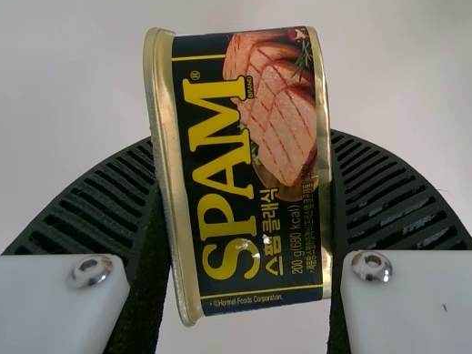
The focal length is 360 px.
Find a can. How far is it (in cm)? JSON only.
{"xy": [238, 106], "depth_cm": 9.5}
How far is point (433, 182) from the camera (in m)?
0.328
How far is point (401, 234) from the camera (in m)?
0.081
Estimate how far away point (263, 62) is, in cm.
9.5
